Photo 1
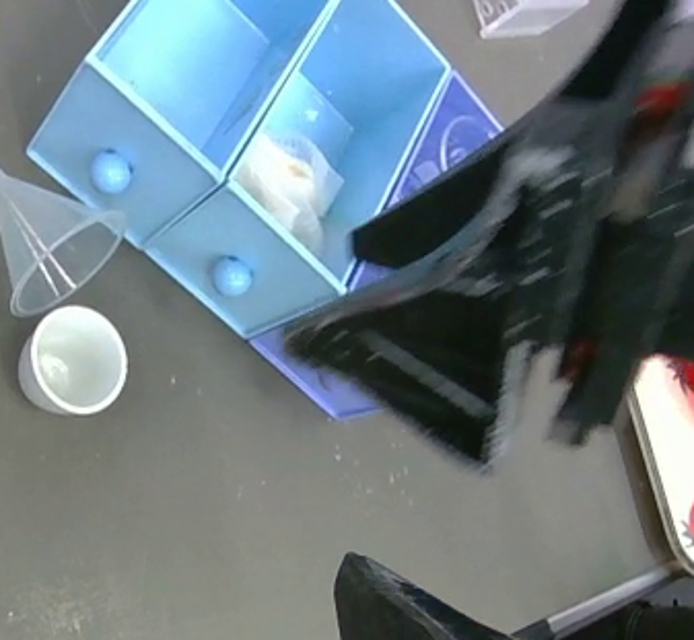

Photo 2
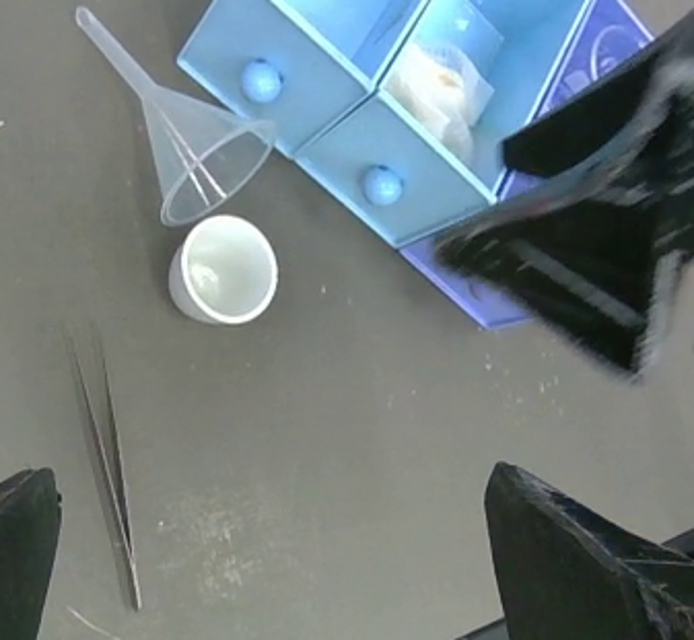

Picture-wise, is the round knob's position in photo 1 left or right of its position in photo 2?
left

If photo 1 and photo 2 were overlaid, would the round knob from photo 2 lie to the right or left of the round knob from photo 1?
right

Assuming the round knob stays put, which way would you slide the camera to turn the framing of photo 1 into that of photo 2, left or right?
left

